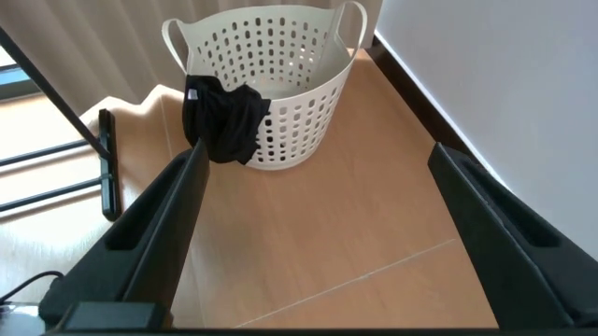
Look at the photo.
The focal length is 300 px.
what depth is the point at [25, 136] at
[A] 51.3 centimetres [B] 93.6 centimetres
[B]
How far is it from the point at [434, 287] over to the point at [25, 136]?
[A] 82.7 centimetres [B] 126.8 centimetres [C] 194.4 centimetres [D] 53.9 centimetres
[B]
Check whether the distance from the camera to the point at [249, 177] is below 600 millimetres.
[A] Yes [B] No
[B]
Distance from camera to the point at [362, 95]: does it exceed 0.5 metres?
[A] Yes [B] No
[A]
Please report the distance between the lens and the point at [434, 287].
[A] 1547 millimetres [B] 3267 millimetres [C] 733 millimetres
[C]
